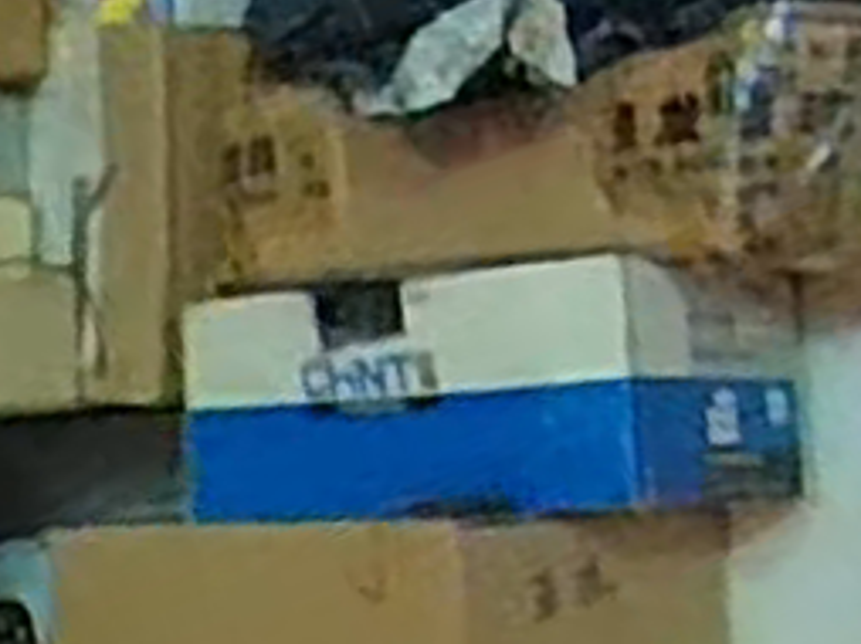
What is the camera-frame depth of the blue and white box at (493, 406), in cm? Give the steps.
Edge pixels: (185, 410), (796, 377)
Physical span parallel to the image plane ≈ 20.2 cm
Span in pixels = √((796 − 185)² + (410 − 377)²) = 612 px
Focal length ≈ 2220 px
Distance = focal length × physical span ÷ span in pixels = 2220 × 20.2 ÷ 612 = 73.3 cm
